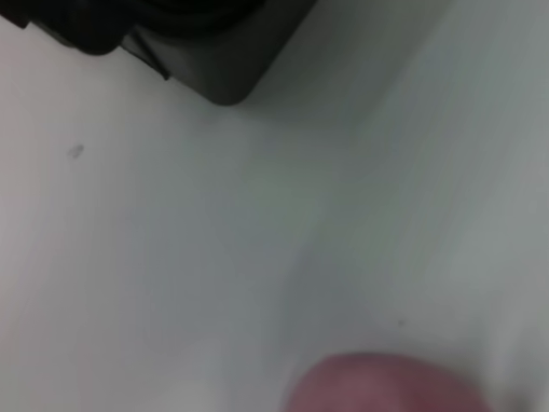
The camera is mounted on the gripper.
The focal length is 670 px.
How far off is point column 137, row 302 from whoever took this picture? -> 22.3cm
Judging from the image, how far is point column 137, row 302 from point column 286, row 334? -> 5.1cm
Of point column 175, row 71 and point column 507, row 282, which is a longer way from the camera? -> Point column 507, row 282
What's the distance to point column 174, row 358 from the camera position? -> 22.4cm
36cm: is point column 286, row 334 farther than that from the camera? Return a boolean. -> False
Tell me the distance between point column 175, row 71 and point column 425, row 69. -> 8.4cm
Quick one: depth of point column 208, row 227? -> 22.3cm
